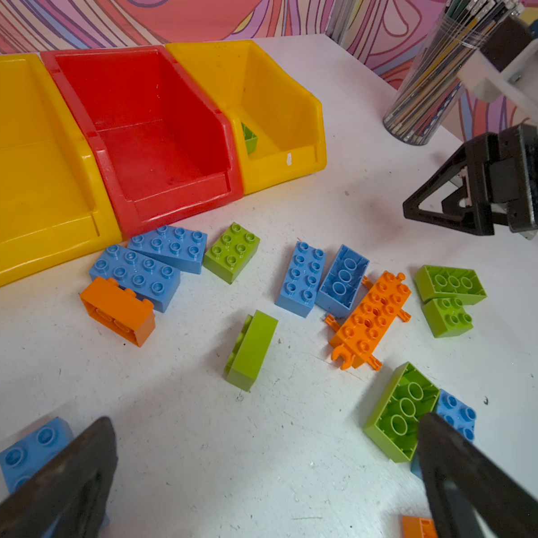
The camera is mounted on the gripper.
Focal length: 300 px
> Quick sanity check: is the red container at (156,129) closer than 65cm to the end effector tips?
yep
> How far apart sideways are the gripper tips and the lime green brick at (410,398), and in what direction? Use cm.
11.8 to the right
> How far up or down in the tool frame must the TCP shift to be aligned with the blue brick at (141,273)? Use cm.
2.7 down
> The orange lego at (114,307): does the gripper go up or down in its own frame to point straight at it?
down
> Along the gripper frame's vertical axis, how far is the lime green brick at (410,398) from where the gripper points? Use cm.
10.8 down
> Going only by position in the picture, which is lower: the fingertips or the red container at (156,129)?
the fingertips
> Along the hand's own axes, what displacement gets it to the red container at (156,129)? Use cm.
12.8 to the left, 5.9 up, 33.8 forward
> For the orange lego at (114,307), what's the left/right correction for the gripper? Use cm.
10.4 to the left
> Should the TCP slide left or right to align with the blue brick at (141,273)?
left
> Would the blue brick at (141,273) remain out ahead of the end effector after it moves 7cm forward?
yep
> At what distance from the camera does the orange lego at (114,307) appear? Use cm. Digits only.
21.4
